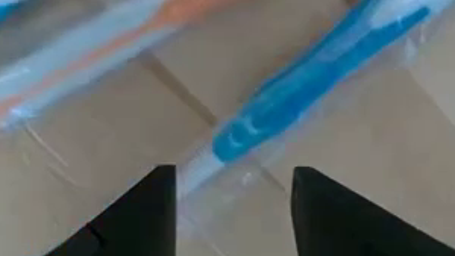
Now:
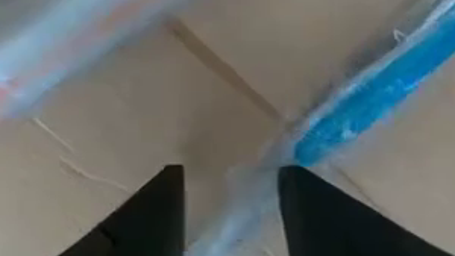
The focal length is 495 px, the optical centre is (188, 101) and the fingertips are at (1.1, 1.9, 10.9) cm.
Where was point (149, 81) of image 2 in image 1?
[128, 104]
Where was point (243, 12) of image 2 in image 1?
[209, 52]
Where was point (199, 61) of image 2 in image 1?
[170, 90]
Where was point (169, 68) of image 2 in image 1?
[143, 97]
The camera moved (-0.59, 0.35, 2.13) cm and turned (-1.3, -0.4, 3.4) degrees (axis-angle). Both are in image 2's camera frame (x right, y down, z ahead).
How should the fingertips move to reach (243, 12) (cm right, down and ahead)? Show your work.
Same point in image 1: (209, 52)
Lens distortion: small
With the camera's turn undone = (209, 52) rotated by (1.3, 0.4, -3.4) degrees = (209, 39)
Parallax in x = 209 − 243 = -34 px
Pixels from centre = 209 − 188 = 21 px
Depth = (focal length × move right − pixels from centre × move ahead) ÷ parallax = (495 × (-0.59) − 21 × 2.13) ÷ (-34) = (-292.05 − 44.73) ÷ (-34) = -336.78 ÷ (-34) = 9.9 cm
Right of the camera = (x − centre x) × depth ÷ focal length = (243 − 188) × 9.9 ÷ 495 = 1.1 cm
Down from the camera = (y − centre y) × depth ÷ focal length = (12 − 101) × 9.9 ÷ 495 = -1.8 cm
Offset = (right, down, depth) − fingertips = (1.1, -1.8, 9.9) − (1.1, 1.9, 10.9) = (0.0, -3.7, -1.0) cm
Between the fingers? no
